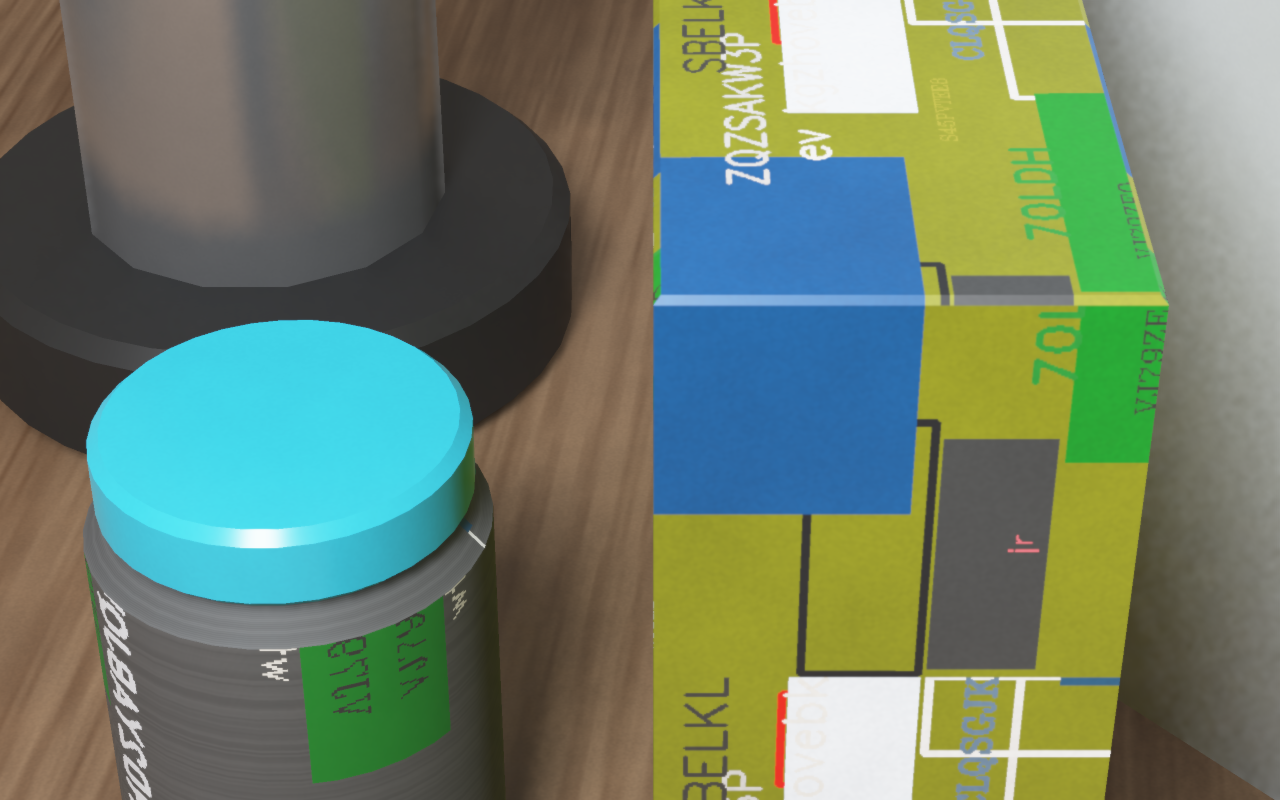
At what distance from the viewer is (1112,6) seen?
47.2cm

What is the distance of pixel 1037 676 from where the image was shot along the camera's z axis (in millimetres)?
318

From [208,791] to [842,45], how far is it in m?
0.180

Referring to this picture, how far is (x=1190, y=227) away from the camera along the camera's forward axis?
478mm

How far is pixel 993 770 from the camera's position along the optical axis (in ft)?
1.071

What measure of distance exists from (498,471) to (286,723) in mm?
182

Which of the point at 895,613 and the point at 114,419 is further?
the point at 114,419

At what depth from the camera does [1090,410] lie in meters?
0.296

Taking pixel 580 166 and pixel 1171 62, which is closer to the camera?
pixel 1171 62

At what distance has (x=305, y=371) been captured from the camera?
44.9cm

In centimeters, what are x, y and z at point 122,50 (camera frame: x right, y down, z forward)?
(-11.1, -7.5, 57.9)

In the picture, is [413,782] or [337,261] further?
[337,261]

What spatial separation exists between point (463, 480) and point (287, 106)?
0.172 m

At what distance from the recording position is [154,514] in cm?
41.9

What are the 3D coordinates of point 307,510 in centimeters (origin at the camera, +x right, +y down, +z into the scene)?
(-5.1, 1.7, 41.8)

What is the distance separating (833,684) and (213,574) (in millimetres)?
133

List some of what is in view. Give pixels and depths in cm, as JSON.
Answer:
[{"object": "jar", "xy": [295, 572], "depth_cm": 41.7}]

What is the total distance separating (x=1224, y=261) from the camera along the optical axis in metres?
0.475
